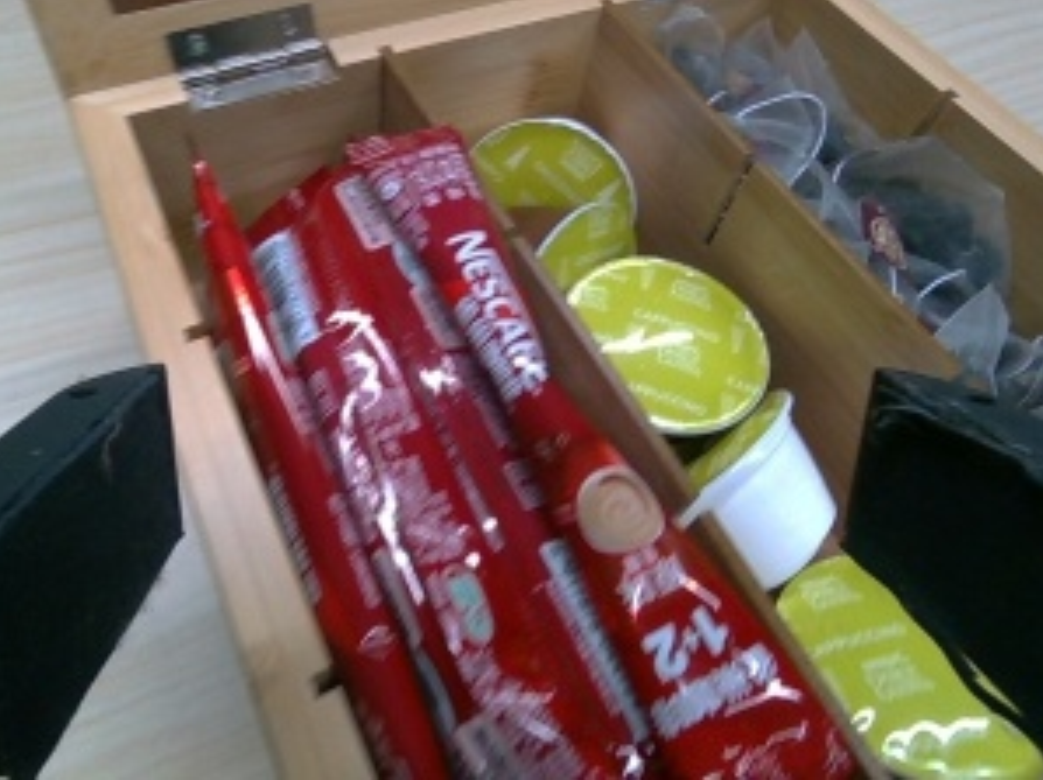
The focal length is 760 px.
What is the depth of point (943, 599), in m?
0.078
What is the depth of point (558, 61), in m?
0.228
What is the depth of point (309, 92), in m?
0.197
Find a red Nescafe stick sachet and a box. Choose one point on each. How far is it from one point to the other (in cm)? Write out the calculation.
Red Nescafe stick sachet: pixel (369, 655), depth ≈ 11.7 cm
Box: pixel (484, 36), depth ≈ 20.9 cm
Gap across the image ≈ 13.7 cm
Depth gap = 20.9 − 11.7 = 9.2 cm
Straight-line distance = √(gap across the image² + depth gap²) = √(13.7² + 9.2²) = 16.5 cm
